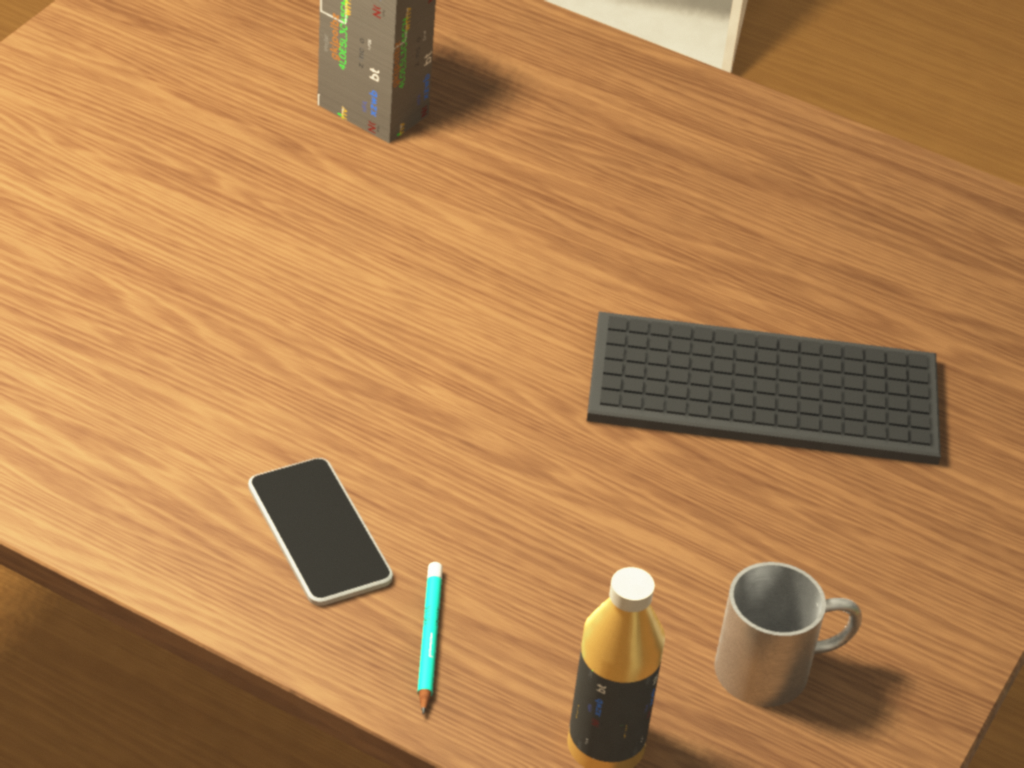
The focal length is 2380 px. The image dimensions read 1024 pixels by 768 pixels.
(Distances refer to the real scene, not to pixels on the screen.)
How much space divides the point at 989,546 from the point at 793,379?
0.227 meters

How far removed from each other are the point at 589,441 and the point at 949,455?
0.309 metres

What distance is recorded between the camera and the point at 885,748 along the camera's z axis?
1801 mm

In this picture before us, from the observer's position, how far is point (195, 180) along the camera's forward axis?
7.293 ft

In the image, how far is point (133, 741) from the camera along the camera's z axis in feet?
8.951

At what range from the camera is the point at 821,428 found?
2.027 m

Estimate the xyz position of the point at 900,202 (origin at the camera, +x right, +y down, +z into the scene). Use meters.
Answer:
(0.372, -0.174, 2.279)

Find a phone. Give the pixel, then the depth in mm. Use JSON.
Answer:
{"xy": [320, 531], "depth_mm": 1906}

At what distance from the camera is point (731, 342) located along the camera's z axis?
2092 millimetres

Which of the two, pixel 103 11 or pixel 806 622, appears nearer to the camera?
pixel 806 622

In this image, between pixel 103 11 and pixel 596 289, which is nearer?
pixel 596 289

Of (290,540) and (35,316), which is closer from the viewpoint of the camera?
(290,540)

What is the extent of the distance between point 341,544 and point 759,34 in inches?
83.52

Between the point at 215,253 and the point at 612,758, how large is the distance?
0.657m

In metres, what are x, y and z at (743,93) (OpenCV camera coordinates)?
(0.232, -0.291, 2.386)

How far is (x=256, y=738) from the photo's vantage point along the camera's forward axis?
2.745 meters

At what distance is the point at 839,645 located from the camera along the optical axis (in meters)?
1.838

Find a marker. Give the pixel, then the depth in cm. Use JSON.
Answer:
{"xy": [429, 634], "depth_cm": 183.3}

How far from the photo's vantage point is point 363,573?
1877mm
